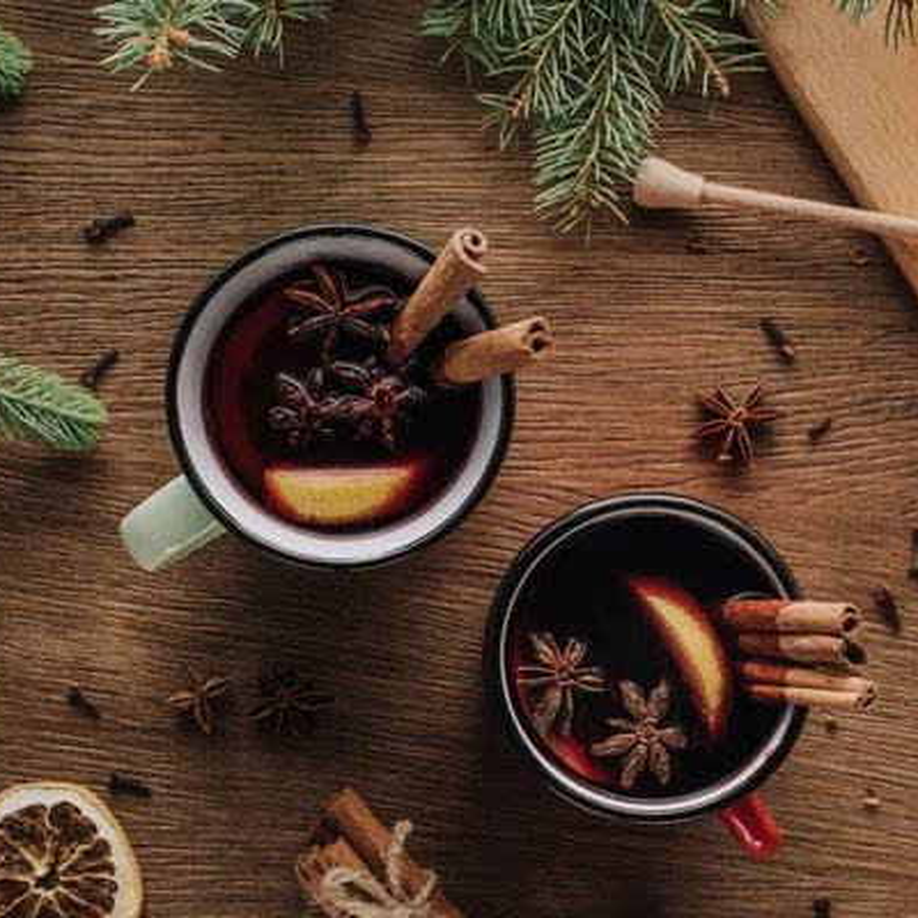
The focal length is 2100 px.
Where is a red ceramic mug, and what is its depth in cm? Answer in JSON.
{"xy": [650, 538], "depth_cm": 57.4}
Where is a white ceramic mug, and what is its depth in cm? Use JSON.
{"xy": [212, 473], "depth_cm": 56.2}
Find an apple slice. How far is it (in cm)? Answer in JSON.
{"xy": [689, 650], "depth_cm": 57.1}
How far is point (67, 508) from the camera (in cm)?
61.1
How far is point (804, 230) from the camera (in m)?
0.610
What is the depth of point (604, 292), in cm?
61.0
